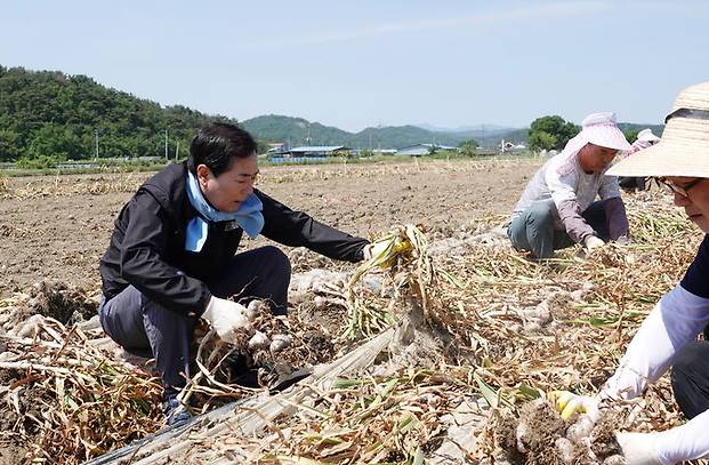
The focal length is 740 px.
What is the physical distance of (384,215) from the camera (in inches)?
368

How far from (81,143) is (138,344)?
44318 millimetres

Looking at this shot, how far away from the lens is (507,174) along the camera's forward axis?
19.6 m

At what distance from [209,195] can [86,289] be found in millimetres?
1991

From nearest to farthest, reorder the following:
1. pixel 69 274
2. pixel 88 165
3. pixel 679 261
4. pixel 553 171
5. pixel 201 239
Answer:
pixel 201 239 < pixel 679 261 < pixel 553 171 < pixel 69 274 < pixel 88 165

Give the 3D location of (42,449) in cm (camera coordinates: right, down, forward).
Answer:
(-105, 73, 247)

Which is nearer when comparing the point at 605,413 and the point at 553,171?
the point at 605,413

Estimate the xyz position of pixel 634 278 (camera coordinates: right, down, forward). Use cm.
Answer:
(129, 21, 344)

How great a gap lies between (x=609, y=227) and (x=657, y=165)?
3108 mm

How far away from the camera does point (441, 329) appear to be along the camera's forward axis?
98.1 inches

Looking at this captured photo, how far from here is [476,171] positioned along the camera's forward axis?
21.7 metres

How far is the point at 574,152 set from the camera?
4.30 meters

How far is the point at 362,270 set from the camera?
254cm

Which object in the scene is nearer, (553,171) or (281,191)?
(553,171)

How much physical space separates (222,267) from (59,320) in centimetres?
100

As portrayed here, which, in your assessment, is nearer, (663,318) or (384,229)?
(663,318)

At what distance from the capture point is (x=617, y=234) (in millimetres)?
4647

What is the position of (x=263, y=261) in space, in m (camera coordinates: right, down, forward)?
(-0.38, 0.12, 3.05)

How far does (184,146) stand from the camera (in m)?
50.3

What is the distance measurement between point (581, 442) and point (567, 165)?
113 inches

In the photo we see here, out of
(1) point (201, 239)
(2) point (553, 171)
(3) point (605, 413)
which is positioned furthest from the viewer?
(2) point (553, 171)

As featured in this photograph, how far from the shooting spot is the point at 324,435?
6.25ft

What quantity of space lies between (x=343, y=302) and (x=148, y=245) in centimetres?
110
